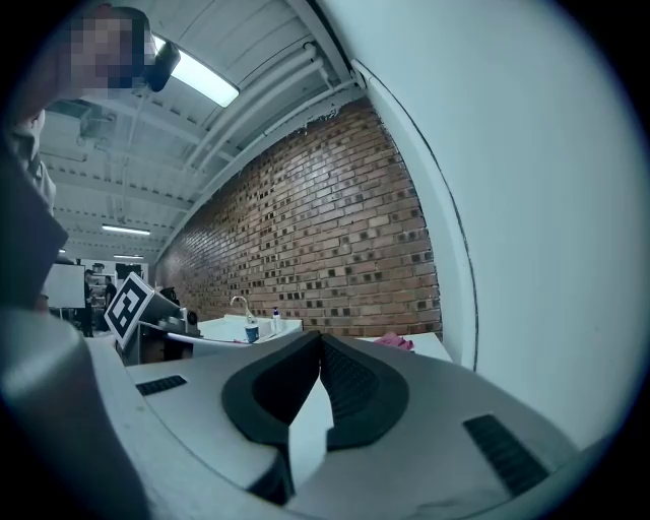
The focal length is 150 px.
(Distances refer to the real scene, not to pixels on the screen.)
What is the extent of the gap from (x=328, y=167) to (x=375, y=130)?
43.4 cm

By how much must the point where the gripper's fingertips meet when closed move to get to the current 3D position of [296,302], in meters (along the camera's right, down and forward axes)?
(-0.186, 0.256, 0.933)

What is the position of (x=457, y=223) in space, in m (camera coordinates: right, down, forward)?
(0.364, -0.093, 0.333)

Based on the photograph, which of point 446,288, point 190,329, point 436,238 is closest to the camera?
point 190,329

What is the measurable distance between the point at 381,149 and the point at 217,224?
1870 millimetres

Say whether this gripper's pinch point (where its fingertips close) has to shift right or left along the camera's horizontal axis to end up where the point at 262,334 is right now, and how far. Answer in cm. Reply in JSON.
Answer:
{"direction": "left", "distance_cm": 35.6}

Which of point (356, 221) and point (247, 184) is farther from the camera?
point (247, 184)

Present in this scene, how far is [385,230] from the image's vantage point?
0.81m

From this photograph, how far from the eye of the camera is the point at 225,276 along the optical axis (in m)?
1.46

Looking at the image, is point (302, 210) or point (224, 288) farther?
point (224, 288)

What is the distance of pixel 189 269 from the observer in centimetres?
202.1

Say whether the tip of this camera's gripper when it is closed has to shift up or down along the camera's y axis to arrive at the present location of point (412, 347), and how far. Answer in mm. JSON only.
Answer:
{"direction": "down", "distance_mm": 316}

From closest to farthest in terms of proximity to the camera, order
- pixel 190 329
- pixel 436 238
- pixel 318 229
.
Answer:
pixel 190 329
pixel 436 238
pixel 318 229

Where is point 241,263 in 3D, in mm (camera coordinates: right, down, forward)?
(-781, 52, 1350)

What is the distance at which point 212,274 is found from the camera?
5.276 feet

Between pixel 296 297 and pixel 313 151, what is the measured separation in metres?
1.13

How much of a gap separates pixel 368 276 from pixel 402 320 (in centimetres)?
30.4

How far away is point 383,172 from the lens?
83.3 cm

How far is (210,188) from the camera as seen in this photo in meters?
1.79

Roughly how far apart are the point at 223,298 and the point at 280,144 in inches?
66.63

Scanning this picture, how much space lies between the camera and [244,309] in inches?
50.98

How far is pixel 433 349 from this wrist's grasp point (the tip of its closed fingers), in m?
0.64

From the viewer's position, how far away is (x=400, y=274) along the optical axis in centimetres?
75.9

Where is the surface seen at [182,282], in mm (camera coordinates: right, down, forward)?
(-2589, 454, 2201)

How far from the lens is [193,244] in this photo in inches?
78.37

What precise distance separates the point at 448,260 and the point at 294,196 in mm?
1062

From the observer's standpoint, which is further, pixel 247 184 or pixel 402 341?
pixel 247 184
